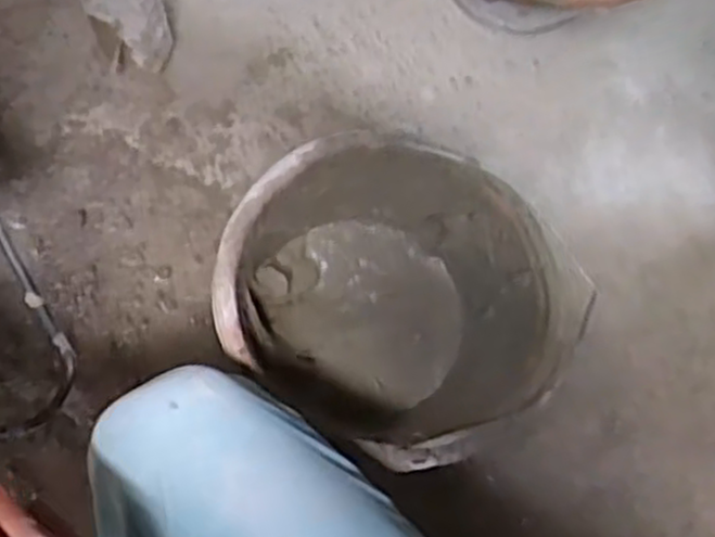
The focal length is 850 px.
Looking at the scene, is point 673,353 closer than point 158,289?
No

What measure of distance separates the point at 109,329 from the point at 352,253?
21.6 cm

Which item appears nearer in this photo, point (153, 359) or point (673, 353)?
point (153, 359)

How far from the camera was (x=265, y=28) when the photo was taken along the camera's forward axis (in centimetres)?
78.6

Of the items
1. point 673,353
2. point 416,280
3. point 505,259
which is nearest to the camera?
point 505,259

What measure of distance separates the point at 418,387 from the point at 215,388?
0.827 ft

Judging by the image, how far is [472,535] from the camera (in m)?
0.72

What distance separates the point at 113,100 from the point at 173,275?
16.9cm

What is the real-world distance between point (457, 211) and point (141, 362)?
292mm

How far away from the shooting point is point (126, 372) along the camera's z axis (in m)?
0.71

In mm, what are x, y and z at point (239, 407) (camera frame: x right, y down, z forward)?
(-69, 78, 488)

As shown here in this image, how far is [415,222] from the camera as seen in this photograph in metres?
0.70

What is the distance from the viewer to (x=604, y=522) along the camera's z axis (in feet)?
2.47

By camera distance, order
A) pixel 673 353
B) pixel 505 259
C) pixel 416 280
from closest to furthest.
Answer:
pixel 505 259
pixel 416 280
pixel 673 353

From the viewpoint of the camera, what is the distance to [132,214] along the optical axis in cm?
72.5

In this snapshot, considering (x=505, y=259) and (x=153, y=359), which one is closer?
(x=505, y=259)

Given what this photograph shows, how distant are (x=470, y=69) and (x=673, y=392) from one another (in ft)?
1.12

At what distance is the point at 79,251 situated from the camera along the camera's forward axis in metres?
0.70

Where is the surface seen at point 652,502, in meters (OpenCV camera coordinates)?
(0.242, 0.192, 0.765)

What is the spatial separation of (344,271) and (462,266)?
0.325ft

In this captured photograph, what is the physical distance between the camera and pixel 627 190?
2.675 ft

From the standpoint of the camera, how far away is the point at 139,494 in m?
0.45

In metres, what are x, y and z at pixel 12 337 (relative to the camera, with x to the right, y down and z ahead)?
(-0.286, 0.057, 0.678)
